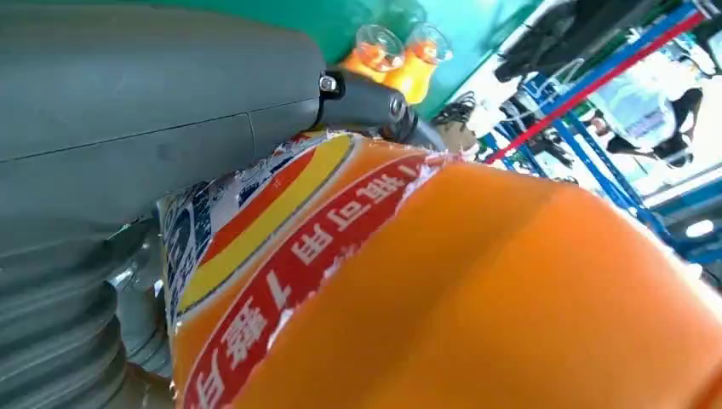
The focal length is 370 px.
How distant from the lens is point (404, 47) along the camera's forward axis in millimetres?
490

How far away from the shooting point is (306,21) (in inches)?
13.75

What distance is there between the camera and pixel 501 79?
85.0cm
